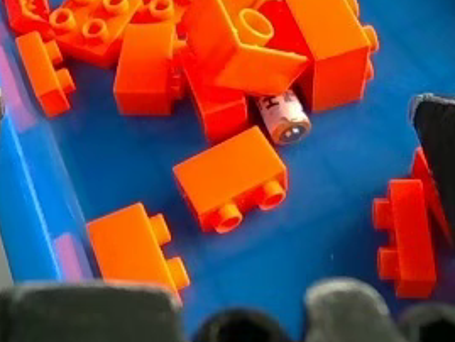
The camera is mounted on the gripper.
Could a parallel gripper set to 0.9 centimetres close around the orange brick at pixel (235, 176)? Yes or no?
no
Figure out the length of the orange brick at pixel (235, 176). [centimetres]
Estimated 3.0 centimetres.
